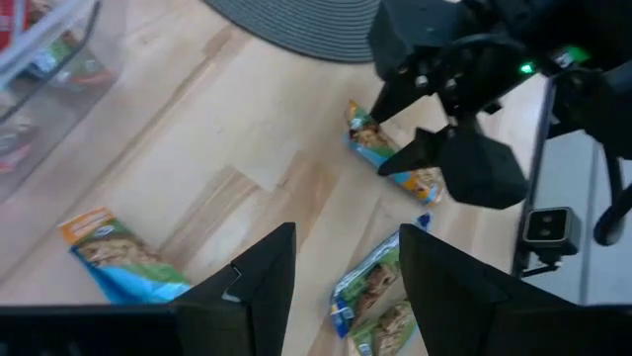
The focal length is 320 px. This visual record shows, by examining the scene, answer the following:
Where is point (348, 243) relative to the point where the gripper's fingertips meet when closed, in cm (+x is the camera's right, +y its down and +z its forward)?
(1.5, 3.4, 16.5)

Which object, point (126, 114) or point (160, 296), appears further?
point (126, 114)

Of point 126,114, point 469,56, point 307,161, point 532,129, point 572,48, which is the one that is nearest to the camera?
point 572,48

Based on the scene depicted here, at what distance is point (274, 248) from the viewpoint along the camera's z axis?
3.30 inches

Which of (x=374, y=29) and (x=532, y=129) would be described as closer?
(x=374, y=29)

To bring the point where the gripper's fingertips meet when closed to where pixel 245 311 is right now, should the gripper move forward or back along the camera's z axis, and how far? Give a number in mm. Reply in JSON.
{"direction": "back", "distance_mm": 53}

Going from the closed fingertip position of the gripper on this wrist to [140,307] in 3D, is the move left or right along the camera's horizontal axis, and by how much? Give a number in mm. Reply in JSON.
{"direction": "left", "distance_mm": 30}

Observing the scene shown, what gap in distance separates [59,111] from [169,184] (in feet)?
0.263

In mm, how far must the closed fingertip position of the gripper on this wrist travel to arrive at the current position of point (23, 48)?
134

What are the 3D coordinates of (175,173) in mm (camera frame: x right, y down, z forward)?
(-102, -6, 226)

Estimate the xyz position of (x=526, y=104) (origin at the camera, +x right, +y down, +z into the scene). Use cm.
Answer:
(30.3, -11.3, 46.1)

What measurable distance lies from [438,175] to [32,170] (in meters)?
0.327

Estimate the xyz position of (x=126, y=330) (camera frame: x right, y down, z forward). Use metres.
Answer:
(-0.021, 0.017, 0.035)

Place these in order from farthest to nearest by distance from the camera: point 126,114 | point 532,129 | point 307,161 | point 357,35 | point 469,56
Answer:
point 532,129, point 357,35, point 307,161, point 126,114, point 469,56

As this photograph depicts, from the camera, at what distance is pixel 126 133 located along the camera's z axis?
218 millimetres

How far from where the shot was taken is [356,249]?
0.907 ft

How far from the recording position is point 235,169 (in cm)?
24.6

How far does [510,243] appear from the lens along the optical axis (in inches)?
14.48

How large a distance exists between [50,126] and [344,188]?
21.4 cm

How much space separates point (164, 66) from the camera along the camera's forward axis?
0.240 m

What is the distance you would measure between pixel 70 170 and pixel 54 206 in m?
0.023

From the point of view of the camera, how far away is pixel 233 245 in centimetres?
23.2

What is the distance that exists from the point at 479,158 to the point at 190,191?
19.4 cm

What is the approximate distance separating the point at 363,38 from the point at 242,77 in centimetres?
15.0

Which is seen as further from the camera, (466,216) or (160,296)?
(466,216)

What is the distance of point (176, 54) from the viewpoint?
0.246 meters

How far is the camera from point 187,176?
22.9 cm
